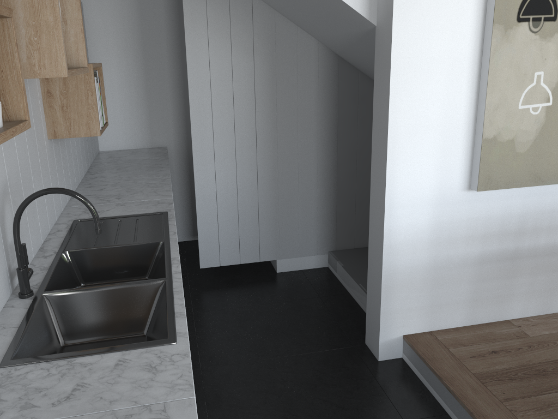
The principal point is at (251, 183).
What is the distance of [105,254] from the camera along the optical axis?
2.01 meters

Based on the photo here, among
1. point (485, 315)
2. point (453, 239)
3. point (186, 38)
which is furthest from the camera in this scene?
point (186, 38)

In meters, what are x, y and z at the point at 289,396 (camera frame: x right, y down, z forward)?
(0.19, 1.05, 2.38)

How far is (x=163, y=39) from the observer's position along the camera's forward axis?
3969 mm

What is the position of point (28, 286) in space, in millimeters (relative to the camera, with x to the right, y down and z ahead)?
(-737, 340, 1593)

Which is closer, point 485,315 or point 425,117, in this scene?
point 425,117

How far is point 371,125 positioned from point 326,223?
813 millimetres

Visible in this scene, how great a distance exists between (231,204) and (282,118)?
72cm

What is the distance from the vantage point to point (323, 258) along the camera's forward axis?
3779 millimetres

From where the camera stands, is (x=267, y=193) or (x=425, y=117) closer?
(x=425, y=117)

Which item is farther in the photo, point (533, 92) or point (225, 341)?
point (225, 341)

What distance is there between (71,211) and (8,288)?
923mm

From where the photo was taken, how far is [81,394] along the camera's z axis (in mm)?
1122

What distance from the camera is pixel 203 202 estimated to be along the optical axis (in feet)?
11.4

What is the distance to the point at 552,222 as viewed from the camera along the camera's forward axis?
2.62 metres

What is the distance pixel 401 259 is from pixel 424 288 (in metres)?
0.23

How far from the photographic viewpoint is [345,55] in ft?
10.7

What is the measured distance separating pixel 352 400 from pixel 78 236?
1517mm

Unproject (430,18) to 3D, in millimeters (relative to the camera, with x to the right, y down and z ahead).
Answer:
(819, -755, 2201)

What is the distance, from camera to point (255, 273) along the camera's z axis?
3.73 m

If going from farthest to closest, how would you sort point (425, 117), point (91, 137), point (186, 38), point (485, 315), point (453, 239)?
point (91, 137), point (186, 38), point (485, 315), point (453, 239), point (425, 117)

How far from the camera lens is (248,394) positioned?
7.90 feet

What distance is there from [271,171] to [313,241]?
67 centimetres
